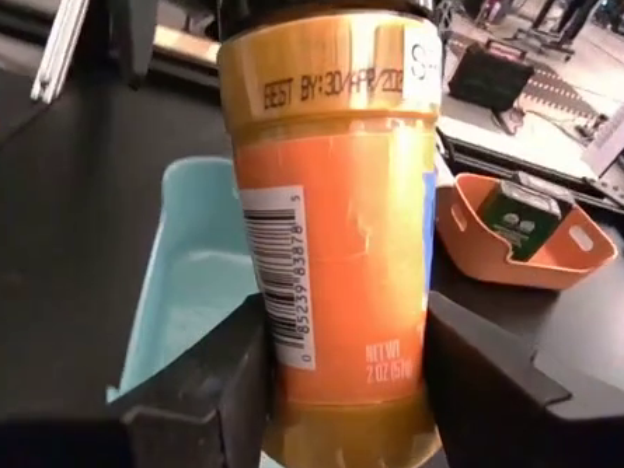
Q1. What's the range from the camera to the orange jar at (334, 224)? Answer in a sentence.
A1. That's 8.0 cm.

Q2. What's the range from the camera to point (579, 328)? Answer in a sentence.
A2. That's 42.8 cm.

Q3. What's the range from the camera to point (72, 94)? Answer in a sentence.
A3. That's 47.1 cm.

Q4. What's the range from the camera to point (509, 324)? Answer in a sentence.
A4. That's 40.2 cm.

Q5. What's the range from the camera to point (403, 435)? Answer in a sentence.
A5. That's 8.9 cm.

